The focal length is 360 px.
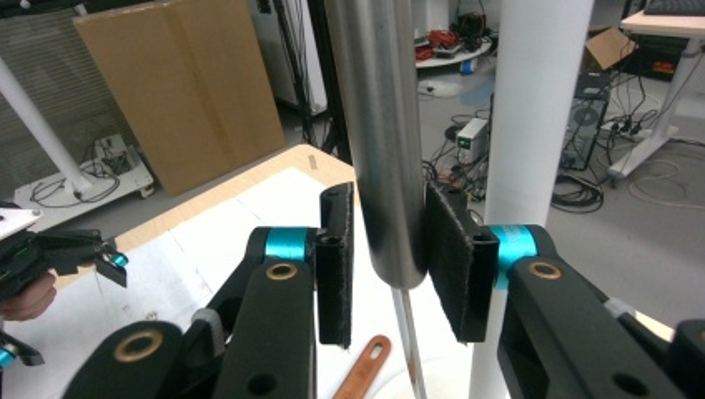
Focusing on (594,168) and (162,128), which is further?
(162,128)

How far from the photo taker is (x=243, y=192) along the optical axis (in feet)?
2.310

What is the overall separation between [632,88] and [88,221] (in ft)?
10.703

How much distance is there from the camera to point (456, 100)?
2490 millimetres

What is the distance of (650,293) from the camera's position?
3.690ft

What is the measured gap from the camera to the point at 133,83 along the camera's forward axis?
1.662m

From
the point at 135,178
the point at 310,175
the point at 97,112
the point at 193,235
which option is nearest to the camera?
the point at 193,235

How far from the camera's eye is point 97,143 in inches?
84.98

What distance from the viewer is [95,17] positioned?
1482 mm

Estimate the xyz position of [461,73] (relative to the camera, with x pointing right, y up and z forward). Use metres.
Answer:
(0.865, 0.999, 2.865)

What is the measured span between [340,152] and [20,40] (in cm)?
186.3

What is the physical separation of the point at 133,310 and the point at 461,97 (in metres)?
2.431

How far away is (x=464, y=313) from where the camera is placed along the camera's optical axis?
0.082 m

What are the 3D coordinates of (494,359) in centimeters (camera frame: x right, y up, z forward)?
(6.5, -7.4, 16.5)

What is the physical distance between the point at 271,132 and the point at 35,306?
6.190 ft

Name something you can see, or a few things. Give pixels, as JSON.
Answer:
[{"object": "metal handle", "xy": [386, 150]}]

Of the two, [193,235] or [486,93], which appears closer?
[193,235]

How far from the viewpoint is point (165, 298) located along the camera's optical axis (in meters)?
0.510
